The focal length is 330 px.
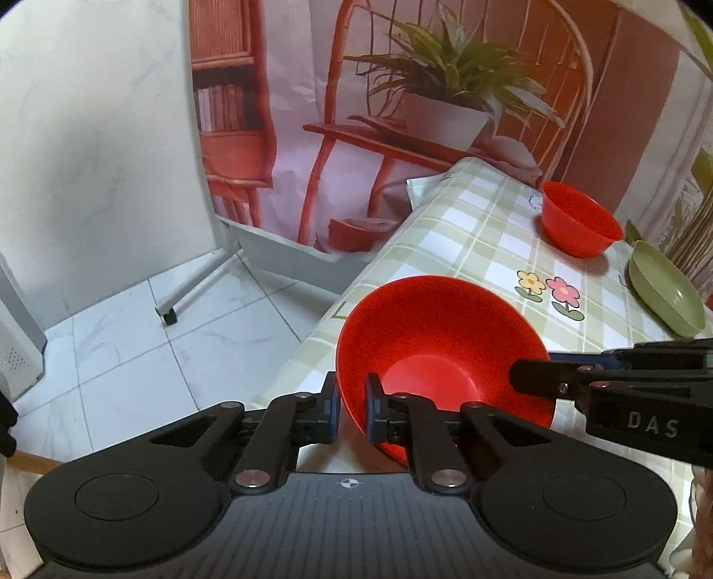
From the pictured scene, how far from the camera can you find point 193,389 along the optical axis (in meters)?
0.69

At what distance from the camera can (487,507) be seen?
4.8 cm

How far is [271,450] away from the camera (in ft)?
0.22

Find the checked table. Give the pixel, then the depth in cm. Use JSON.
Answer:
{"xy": [473, 236], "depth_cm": 31.3}

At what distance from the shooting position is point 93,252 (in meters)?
0.75

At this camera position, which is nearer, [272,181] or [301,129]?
[301,129]

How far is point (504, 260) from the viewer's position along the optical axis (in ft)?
0.96

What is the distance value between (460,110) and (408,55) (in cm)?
11.9

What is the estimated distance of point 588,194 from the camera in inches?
16.71

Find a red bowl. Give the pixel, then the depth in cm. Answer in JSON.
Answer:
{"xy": [440, 351], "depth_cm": 19.1}

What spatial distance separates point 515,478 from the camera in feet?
0.18

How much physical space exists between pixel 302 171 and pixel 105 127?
0.53 meters

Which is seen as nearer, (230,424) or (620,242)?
(230,424)

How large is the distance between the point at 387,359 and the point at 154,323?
33.14 inches

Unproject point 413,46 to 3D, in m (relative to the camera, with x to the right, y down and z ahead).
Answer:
(0.095, -0.377, 0.384)

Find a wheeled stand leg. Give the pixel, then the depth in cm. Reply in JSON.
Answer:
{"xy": [191, 282], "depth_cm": 84.0}

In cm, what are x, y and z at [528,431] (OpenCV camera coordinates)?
(4.7, 3.5, 7.3)

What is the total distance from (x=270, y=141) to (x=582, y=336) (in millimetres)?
629

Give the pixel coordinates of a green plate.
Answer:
(665,294)

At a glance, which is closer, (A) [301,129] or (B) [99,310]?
(A) [301,129]

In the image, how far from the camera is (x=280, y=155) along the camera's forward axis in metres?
0.63
